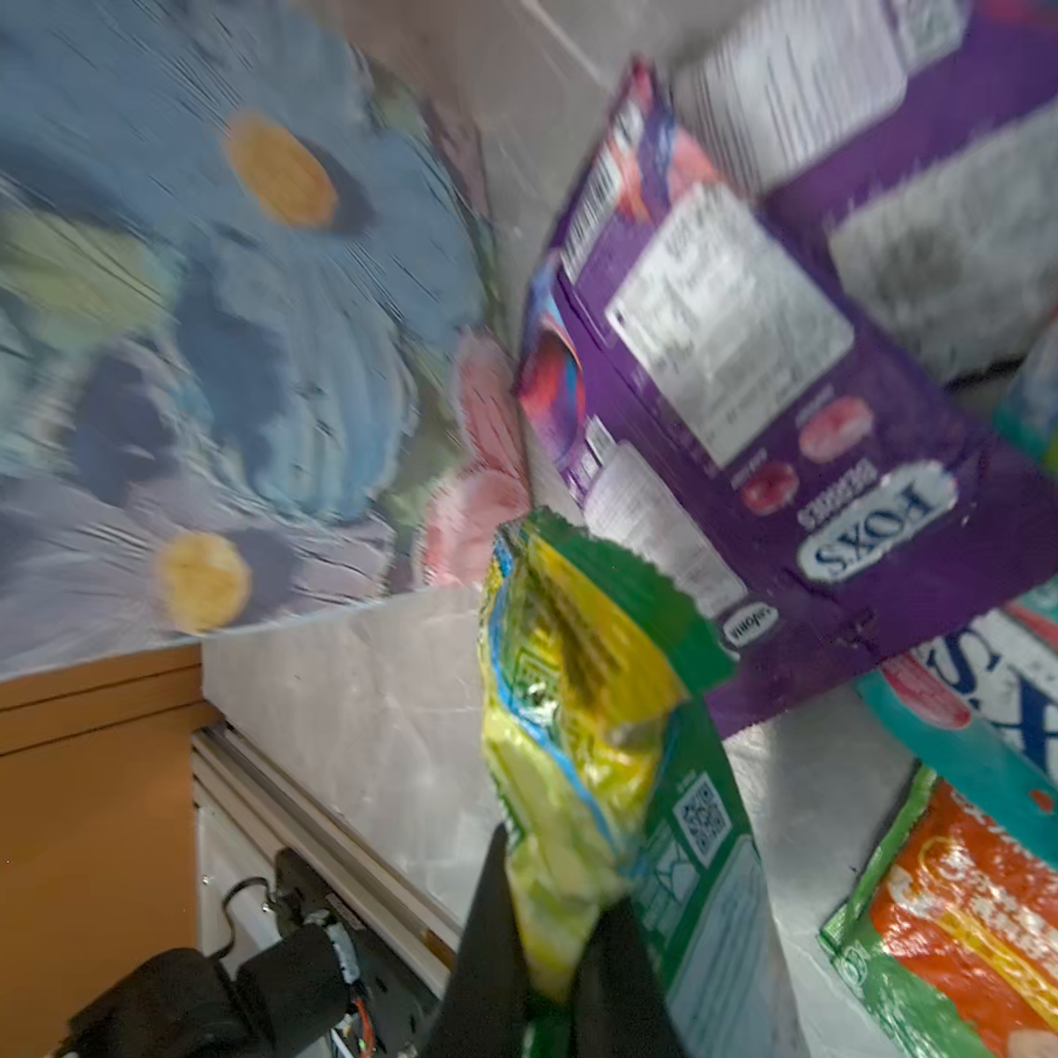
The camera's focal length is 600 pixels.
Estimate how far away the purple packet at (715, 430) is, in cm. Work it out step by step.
Actual span ~ 16.4 cm
Endpoints: (546, 256), (919, 641)
Span in pixels = sqrt((919 - 546)**2 + (641 - 256)**2) = 536 px
Distance = focal length * actual span / span in pixels = 600 * 16.4 / 536 = 18.4 cm
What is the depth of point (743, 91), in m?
0.178
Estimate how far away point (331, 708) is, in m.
0.425
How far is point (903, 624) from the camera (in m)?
0.160
